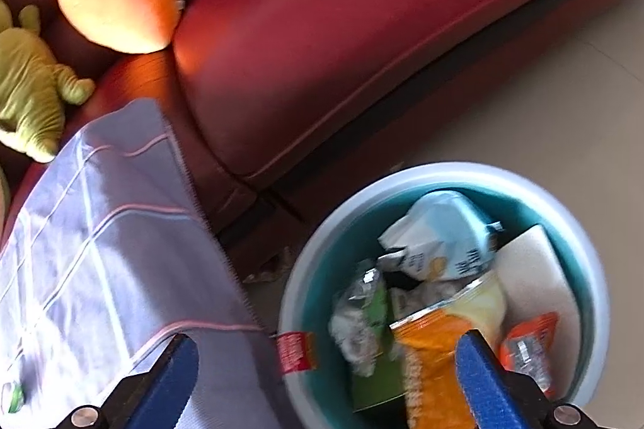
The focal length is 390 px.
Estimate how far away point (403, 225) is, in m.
0.294
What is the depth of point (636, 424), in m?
0.430
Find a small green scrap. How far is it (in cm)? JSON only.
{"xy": [14, 395], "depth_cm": 31.8}
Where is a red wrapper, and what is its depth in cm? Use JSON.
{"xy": [297, 352], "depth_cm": 28.0}
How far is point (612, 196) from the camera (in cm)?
58.2
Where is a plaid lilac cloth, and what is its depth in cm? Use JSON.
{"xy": [113, 272], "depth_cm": 31.4}
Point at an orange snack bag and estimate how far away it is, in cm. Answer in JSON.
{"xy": [435, 379], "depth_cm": 24.4}
